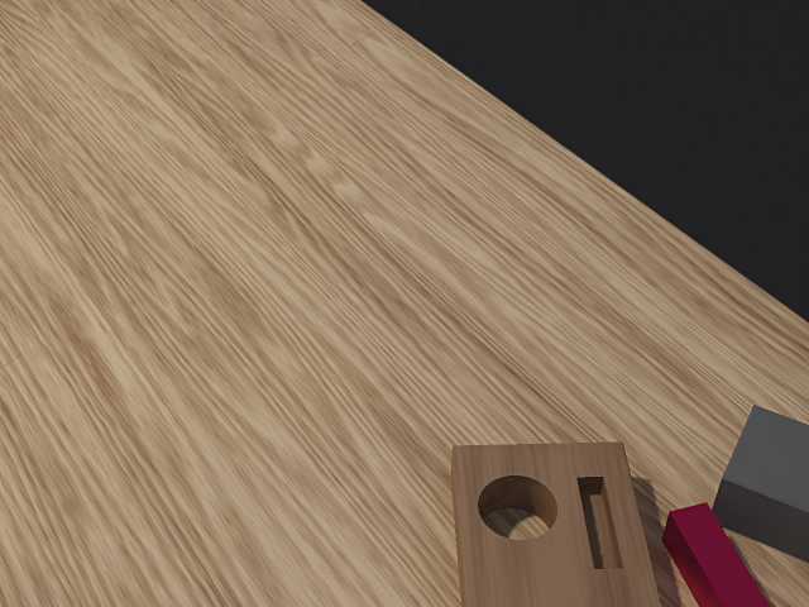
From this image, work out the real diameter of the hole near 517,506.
Roughly 2.9 centimeters
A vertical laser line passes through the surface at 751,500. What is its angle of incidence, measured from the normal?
Roughly 90°
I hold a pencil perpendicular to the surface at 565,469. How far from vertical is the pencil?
Roughly 0°
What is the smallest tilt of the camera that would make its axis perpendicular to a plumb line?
Roughly 42°
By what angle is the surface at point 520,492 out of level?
Roughly 90°
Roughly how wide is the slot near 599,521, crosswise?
Roughly 1.0 centimeters
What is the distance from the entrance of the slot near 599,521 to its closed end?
Roughly 0.9 centimeters
